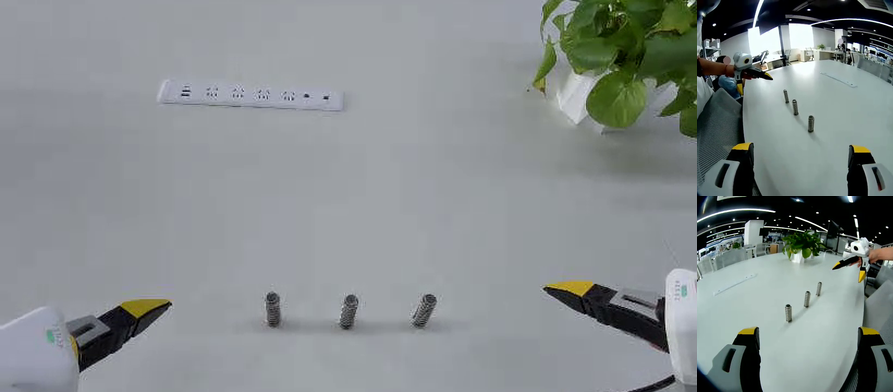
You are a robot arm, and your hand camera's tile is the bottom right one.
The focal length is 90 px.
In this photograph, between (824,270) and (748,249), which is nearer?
(824,270)

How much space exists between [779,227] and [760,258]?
628.2 cm

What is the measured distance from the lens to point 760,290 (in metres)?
0.36

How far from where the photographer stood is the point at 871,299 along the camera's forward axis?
26.8 centimetres

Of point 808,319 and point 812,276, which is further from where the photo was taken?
point 812,276

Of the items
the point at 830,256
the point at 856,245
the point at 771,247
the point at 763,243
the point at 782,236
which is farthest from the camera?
the point at 782,236

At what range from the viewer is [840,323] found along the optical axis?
0.734ft

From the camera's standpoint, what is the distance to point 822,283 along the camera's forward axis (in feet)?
1.42

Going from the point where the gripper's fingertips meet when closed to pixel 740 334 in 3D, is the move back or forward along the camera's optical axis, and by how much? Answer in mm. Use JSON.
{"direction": "back", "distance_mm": 36}

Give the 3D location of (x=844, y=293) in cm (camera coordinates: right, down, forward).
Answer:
(23.3, 0.0, 35.8)

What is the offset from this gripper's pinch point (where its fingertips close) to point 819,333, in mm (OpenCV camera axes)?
(42, 48, 89)

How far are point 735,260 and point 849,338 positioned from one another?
1.20 metres

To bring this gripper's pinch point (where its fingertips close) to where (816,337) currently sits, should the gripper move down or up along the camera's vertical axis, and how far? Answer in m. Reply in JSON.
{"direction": "down", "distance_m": 0.055}

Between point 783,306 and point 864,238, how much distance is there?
0.42m

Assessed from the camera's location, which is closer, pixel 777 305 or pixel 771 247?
pixel 777 305

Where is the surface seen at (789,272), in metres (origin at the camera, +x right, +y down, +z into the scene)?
(-0.036, -0.135, 0.535)

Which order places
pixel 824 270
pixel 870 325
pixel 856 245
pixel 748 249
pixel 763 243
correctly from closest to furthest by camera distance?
pixel 870 325, pixel 856 245, pixel 824 270, pixel 748 249, pixel 763 243

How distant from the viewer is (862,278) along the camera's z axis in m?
0.25

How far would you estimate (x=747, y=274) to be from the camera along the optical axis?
507 mm

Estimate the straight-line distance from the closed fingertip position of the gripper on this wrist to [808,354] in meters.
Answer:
0.09

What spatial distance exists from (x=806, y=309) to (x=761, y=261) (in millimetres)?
709

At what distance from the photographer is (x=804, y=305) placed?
0.28 metres

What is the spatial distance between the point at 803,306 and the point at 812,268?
41.8cm

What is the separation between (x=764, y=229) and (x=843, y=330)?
14.068ft

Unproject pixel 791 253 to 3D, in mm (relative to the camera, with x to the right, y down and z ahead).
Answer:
(-35, -355, 712)

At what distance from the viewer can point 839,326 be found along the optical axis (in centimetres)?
21.7

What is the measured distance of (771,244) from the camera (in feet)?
13.35
